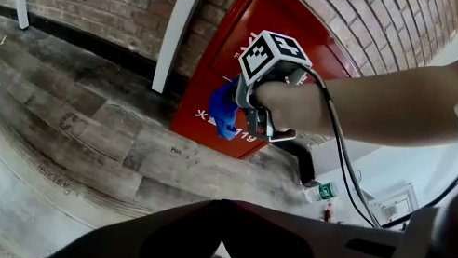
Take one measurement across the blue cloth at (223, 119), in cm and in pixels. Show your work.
True span ≈ 12.4 cm
Edge pixels: (223, 87), (223, 137)
Span in pixels = 137 - 87 = 50 px
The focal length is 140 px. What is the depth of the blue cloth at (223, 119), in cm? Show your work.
Depth = focal length · true span / span in pixels = 140 · 12.4 / 50 = 34.7 cm
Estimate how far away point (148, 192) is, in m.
0.40
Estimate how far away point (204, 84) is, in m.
0.35
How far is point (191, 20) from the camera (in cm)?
41.2
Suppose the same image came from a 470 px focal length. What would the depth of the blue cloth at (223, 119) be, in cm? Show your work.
Depth = focal length · true span / span in pixels = 470 · 12.4 / 50 = 116.6 cm
